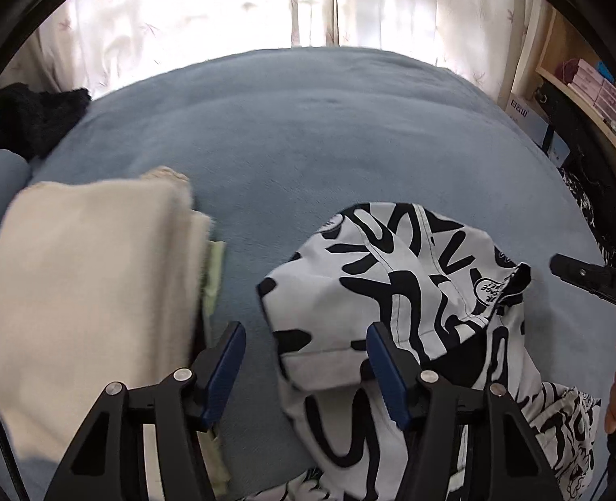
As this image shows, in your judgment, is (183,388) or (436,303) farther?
(436,303)

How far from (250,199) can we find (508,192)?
1.395 ft

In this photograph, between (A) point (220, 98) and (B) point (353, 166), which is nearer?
(B) point (353, 166)

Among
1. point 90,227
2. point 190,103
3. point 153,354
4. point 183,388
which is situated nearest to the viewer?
point 183,388

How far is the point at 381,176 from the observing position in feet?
1.019

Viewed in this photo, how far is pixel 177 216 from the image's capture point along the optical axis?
175mm

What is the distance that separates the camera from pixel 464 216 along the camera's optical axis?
0.287 m

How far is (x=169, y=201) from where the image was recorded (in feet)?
0.567

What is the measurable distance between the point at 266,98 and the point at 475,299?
1.540ft

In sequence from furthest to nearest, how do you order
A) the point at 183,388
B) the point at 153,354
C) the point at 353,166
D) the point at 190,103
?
the point at 190,103
the point at 353,166
the point at 153,354
the point at 183,388

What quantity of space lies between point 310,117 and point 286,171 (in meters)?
0.141

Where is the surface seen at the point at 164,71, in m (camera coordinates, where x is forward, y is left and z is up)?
(0.585, 0.486, 0.631)

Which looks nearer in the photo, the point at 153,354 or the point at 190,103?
the point at 153,354

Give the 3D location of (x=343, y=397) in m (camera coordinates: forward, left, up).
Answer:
(0.169, -0.028, -0.113)

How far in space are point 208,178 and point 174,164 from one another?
0.246 ft

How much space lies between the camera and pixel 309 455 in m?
0.157

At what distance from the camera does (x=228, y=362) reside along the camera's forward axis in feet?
0.275

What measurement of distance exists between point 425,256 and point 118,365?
0.929 feet

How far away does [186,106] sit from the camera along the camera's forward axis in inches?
16.28

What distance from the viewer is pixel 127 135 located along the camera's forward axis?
373 millimetres

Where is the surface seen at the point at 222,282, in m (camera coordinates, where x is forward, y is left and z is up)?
(0.231, 0.083, -0.031)

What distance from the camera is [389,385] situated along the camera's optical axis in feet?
0.252

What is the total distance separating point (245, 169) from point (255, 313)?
0.189 m
